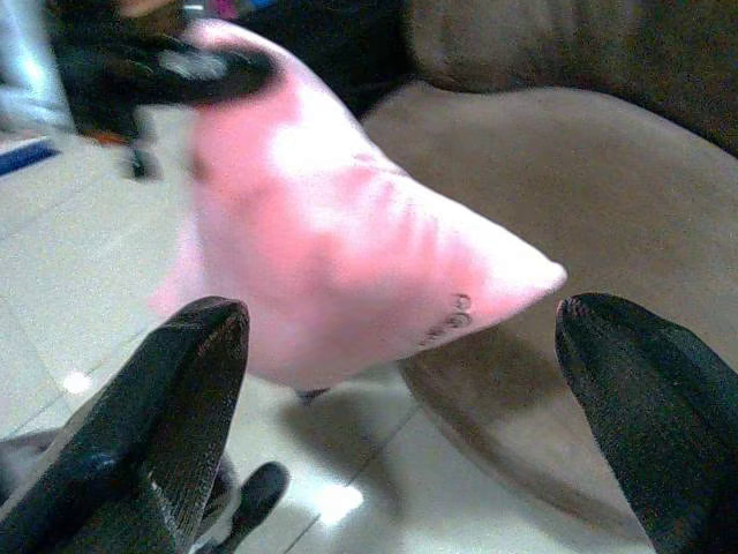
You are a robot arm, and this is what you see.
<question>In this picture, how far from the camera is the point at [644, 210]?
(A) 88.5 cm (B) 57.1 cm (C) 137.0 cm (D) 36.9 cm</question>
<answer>B</answer>
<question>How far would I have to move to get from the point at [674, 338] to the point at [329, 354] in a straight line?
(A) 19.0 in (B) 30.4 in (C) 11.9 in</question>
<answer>C</answer>
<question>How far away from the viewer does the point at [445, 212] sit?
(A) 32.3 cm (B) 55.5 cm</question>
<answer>A</answer>
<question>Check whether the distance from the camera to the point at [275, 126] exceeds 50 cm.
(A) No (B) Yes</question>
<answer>A</answer>
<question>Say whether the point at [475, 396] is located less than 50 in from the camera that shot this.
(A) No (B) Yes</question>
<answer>B</answer>
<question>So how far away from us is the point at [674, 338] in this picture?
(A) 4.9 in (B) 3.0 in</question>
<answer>B</answer>
